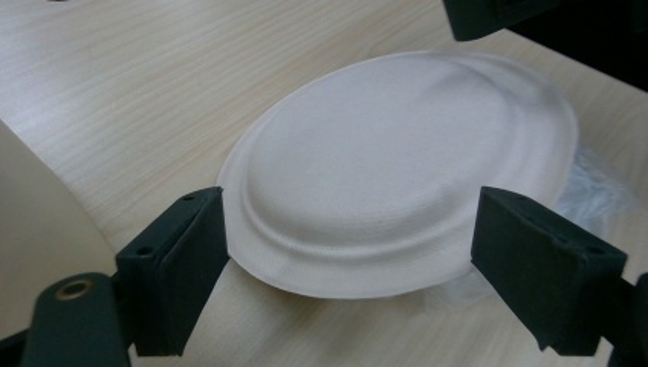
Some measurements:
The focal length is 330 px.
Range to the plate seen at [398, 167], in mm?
It's 152 mm away.
